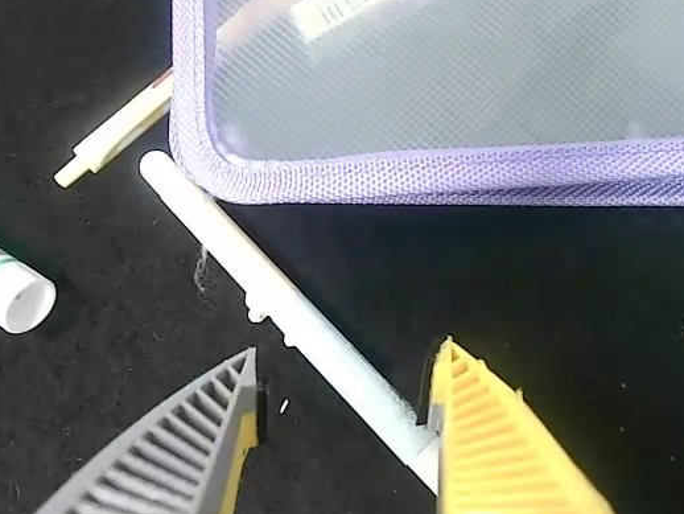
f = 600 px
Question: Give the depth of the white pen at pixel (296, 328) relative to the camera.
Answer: ~17.9 centimeters

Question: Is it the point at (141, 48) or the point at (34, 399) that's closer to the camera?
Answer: the point at (34, 399)

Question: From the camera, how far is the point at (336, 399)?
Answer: ~18.0 centimeters

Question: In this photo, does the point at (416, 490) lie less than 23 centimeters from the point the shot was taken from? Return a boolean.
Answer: true

